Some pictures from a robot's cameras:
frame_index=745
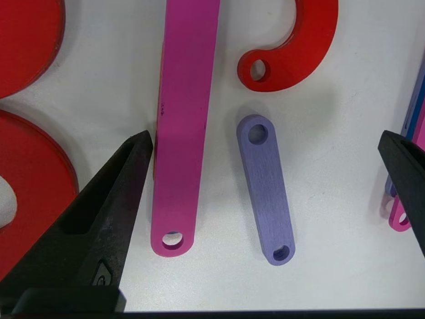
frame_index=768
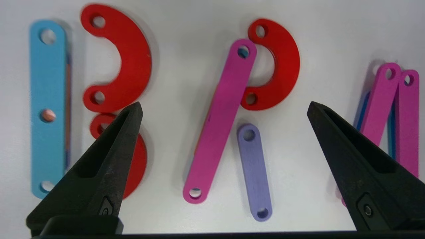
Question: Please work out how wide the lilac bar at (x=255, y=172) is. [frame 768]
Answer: About 19mm, judging by the image.

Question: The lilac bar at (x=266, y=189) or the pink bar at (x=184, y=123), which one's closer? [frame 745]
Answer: The pink bar is closer to the camera.

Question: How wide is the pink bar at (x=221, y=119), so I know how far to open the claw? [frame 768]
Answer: Probably around 20mm.

